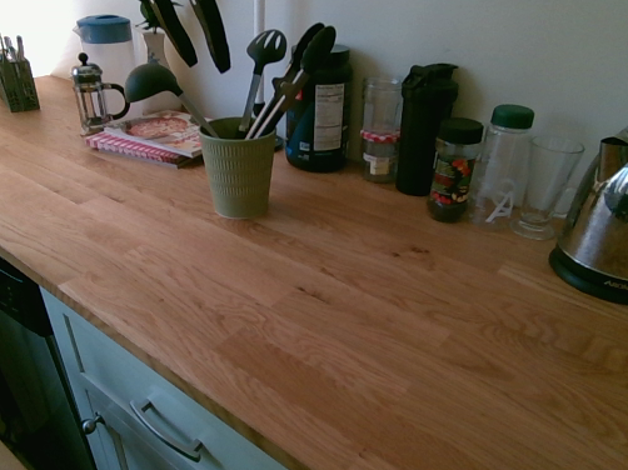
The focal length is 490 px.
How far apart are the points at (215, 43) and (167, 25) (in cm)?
9.7
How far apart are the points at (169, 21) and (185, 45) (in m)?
0.036
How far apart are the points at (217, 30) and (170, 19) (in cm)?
9.0
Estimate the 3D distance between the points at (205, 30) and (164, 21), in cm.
10.0
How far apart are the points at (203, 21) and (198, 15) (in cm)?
0.9
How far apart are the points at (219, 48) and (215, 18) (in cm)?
3.5
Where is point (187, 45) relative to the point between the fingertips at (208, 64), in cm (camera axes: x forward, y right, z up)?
1.0, -3.0, 2.9
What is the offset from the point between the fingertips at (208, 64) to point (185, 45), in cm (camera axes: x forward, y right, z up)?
0.9, -3.2, 2.9
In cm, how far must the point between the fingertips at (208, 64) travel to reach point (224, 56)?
4.8
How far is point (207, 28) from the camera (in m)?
0.571
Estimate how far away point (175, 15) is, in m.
0.634
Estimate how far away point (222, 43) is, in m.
0.595
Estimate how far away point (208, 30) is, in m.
0.574
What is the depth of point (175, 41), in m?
0.651
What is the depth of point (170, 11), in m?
0.628
